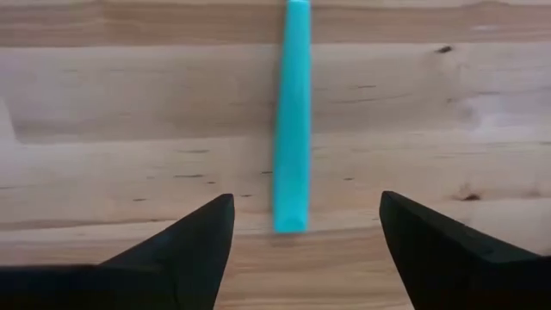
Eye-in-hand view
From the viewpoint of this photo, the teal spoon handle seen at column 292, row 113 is 13.3 cm away.
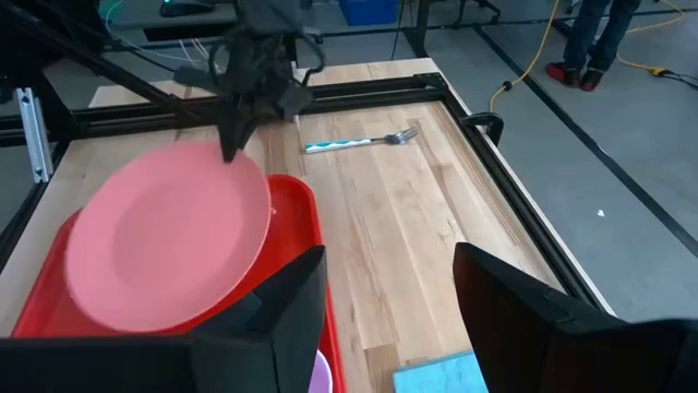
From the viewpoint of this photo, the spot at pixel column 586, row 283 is 45.5 cm away.
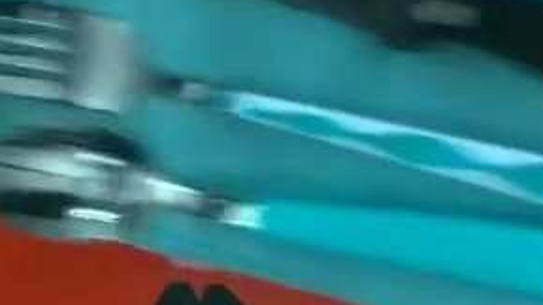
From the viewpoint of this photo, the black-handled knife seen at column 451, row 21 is 16.9 cm away.
